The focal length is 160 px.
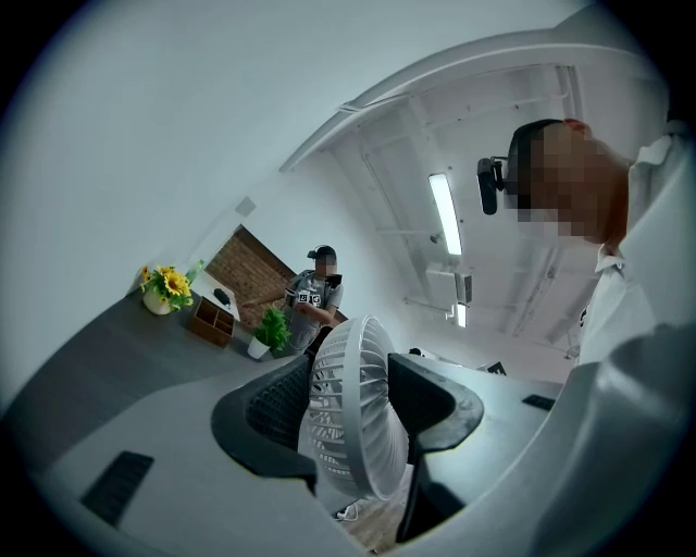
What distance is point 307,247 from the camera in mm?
2525

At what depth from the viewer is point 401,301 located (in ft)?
14.792

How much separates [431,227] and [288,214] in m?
2.431

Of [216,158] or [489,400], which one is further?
[216,158]

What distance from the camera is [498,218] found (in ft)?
6.729

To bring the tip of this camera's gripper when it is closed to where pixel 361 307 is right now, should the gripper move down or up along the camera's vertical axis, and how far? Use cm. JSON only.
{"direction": "down", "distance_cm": 54.4}

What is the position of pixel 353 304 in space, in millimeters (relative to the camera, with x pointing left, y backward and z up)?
(-19, -3367, -503)

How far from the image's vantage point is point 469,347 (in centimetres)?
412.6

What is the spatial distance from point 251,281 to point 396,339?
4172 millimetres

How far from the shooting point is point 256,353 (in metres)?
0.764

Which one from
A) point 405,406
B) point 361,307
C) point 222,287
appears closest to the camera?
point 405,406

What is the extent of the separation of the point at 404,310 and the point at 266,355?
4290 millimetres

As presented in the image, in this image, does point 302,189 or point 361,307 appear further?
point 361,307

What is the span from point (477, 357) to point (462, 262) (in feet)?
10.190

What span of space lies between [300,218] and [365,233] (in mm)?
1365

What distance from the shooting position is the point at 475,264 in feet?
9.735

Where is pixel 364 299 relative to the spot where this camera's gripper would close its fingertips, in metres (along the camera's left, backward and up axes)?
(-0.246, -3.425, -0.381)

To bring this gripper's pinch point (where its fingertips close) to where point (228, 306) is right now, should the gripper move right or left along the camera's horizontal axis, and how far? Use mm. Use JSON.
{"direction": "left", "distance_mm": 1043}

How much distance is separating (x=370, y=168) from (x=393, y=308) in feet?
10.834

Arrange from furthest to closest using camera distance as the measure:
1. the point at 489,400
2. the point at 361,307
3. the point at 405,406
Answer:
the point at 361,307 > the point at 405,406 > the point at 489,400

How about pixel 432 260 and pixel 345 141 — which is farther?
pixel 432 260

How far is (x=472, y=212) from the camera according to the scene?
228.0 cm

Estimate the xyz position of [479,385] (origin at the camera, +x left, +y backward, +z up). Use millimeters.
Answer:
(-58, -58, -49)

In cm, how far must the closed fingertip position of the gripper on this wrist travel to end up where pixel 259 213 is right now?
242.2

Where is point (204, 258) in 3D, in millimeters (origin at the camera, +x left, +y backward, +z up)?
(1660, -1496, 238)

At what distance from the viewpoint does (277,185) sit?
2.014 m

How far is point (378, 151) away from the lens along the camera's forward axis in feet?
7.247
